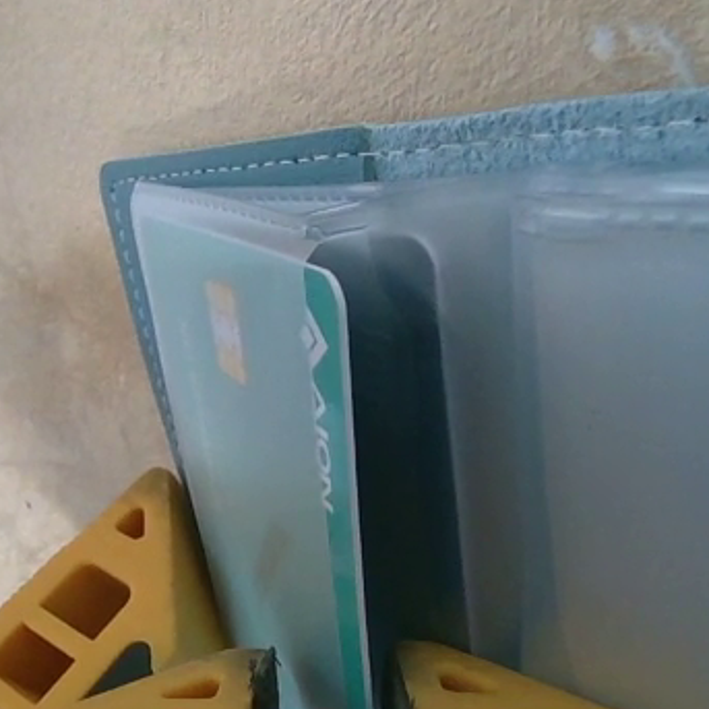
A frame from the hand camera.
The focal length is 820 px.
### Suppose a camera move to centre the card holder @ x=662, y=125 is too large. Which side of centre will the card holder @ x=662, y=125 end up on, right or left?
left

### Pushing the card holder @ x=662, y=125 leftward: does that bring it nearer the image centre?
yes

